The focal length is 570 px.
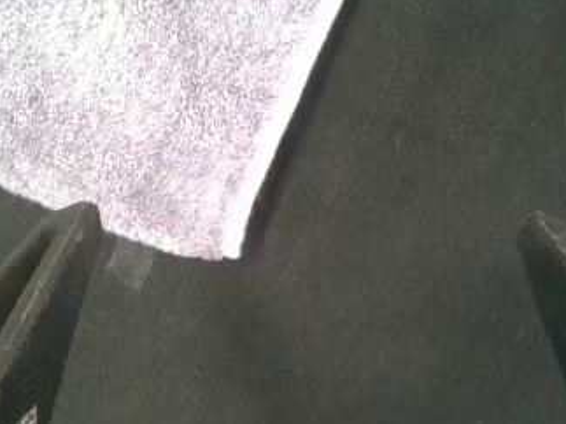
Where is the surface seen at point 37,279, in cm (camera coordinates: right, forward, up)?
(-4.3, 9.8, -1.2)

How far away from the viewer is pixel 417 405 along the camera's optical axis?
214 millimetres

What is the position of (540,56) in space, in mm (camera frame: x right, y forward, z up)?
(84, 193, 51)

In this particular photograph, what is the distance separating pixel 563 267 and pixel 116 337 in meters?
0.148

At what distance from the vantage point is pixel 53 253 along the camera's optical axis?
0.104 meters

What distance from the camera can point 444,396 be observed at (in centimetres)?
21.5

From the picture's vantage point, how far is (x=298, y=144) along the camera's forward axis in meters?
0.191

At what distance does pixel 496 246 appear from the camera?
205mm

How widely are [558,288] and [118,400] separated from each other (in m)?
0.157

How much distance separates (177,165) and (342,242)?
0.062 meters

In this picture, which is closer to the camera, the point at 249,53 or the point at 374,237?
the point at 249,53

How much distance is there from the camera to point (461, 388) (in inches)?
8.46

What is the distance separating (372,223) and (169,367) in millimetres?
89

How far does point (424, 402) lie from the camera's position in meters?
0.215

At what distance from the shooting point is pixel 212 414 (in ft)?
0.682

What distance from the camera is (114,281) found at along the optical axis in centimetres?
19.5

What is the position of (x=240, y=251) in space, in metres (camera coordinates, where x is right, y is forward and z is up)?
(-0.015, 0.196, -0.014)

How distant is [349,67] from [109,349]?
0.419 feet

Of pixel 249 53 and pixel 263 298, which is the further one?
pixel 263 298

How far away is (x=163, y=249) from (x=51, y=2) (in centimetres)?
8.3

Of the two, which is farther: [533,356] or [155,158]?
[533,356]
